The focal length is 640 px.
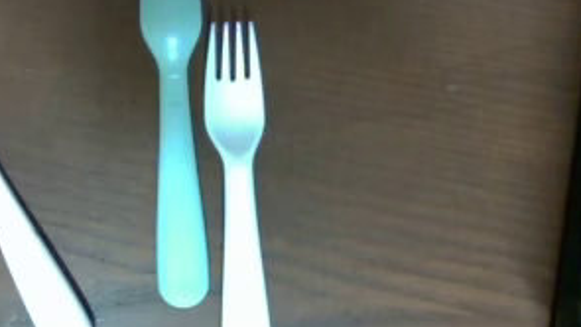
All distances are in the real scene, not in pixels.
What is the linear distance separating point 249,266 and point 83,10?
5.20 inches

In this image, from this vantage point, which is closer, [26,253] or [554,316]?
[26,253]

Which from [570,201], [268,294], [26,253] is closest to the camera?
[26,253]

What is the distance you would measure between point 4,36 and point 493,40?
0.21m

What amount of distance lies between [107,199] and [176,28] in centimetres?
7.9

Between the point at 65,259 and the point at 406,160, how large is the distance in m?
0.15

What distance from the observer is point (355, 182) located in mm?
290

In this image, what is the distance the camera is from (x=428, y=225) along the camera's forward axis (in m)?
0.30

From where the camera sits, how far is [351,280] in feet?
0.95

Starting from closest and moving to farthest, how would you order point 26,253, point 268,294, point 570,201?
1. point 26,253
2. point 268,294
3. point 570,201

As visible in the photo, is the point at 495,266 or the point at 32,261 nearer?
the point at 32,261

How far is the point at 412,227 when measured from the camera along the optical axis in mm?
295

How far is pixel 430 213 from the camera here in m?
0.30

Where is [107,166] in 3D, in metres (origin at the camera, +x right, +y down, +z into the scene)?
(-0.079, 0.001, 0.269)

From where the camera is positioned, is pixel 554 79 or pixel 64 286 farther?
pixel 554 79

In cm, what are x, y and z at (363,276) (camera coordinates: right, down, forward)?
(3.0, 5.0, 29.1)

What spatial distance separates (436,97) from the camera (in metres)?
0.30

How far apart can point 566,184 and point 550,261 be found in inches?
1.37

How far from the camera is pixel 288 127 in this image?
0.28m

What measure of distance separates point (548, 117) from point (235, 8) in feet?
0.48

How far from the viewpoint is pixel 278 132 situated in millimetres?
283

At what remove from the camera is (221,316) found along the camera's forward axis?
0.28 metres

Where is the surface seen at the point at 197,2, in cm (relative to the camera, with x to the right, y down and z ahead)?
(-4.0, -6.8, 26.9)
